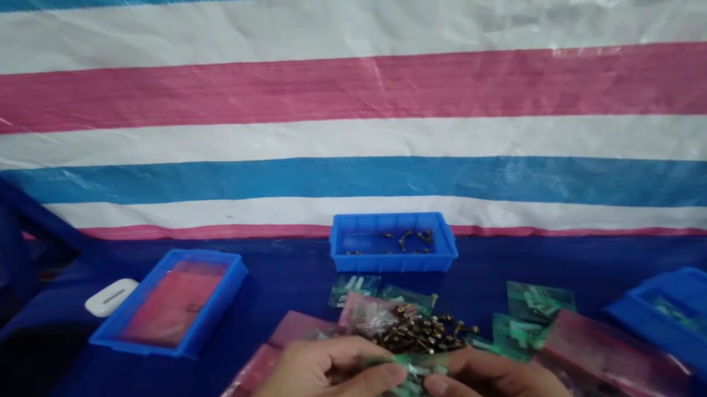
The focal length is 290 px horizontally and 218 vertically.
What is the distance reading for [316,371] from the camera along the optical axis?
186 mm

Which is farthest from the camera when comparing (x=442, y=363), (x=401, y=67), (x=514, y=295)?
(x=514, y=295)

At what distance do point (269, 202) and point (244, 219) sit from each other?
57 millimetres

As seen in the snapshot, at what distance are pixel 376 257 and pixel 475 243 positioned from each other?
7.54 inches

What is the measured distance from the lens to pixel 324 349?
194 millimetres

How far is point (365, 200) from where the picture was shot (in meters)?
0.411

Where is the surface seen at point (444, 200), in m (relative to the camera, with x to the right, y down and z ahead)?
(0.123, 0.006, 0.410)

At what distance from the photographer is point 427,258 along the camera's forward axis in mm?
346

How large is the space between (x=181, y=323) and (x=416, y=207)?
340 mm

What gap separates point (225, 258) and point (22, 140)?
29.2 cm

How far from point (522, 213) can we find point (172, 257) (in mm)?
463

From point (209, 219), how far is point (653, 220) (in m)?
0.596

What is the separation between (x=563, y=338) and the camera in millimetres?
280

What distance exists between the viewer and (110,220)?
413 millimetres

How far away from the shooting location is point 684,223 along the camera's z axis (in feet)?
1.329

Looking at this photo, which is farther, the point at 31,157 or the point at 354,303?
the point at 31,157

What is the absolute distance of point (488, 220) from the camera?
0.416 meters

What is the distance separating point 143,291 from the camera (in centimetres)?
30.2

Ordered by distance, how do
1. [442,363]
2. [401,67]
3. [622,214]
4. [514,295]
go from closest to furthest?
[442,363]
[401,67]
[514,295]
[622,214]

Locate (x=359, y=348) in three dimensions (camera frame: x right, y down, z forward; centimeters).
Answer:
(0.4, 14.9, 20.4)

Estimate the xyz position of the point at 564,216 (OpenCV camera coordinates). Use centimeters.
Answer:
(27.2, 3.3, 39.5)

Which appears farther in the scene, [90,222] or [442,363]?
[90,222]

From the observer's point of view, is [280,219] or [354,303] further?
[280,219]
